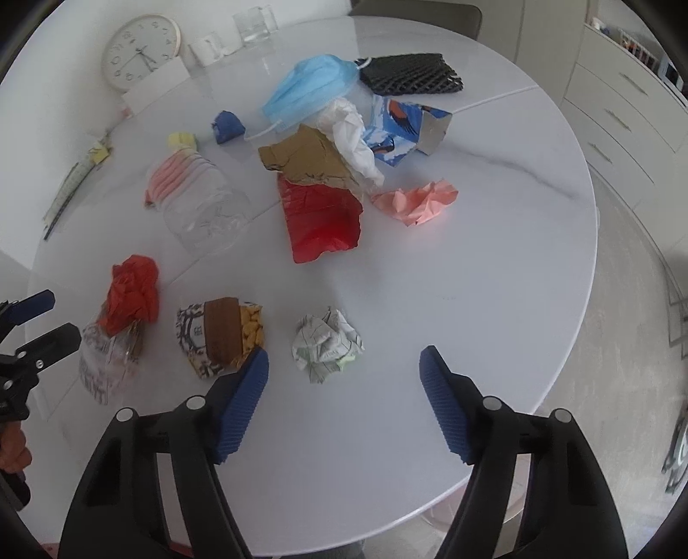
Q: Find a crumpled white printed paper ball and give the pixel. If it isn't there, say 'null'.
A: (x=327, y=344)
Q: If I'm looking through this camera, how far away is point (x=426, y=190) (inches)? Digits only.
A: 7
Q: need distance point (x=512, y=216) to point (x=416, y=439)
Measure in inches. Digits only.
A: 7
Q: Is a blue carton in the frame?
A: yes
Q: Give a pixel on a blue mask, and its distance along the optical axis in inches. If it isn't there, say 'null'.
A: (x=310, y=86), 9 inches
